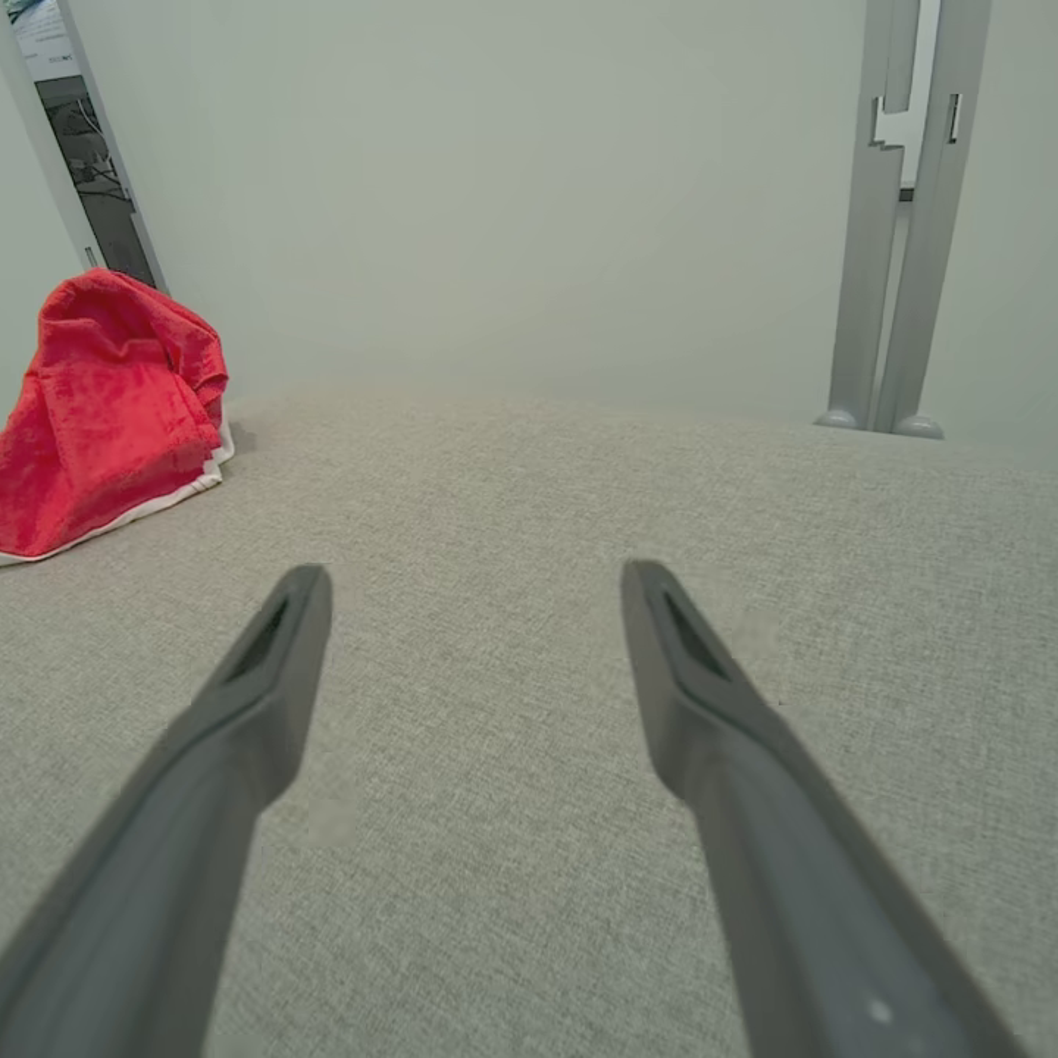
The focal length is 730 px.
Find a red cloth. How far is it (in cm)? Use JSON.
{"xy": [106, 438], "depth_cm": 43.1}
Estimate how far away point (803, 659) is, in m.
0.249
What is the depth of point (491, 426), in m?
0.468
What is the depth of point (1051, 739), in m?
0.207
